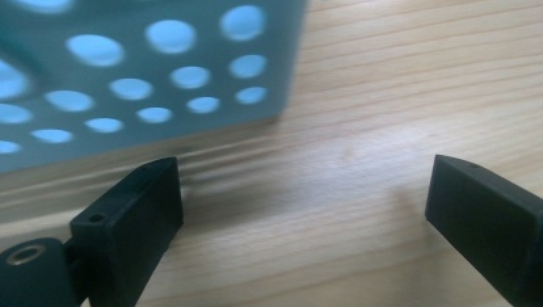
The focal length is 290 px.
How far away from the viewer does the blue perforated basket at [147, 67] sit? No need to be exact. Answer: 3 in
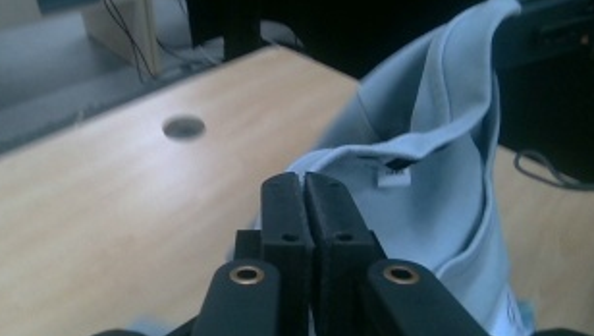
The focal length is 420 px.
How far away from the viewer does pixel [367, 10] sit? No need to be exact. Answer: 51 in
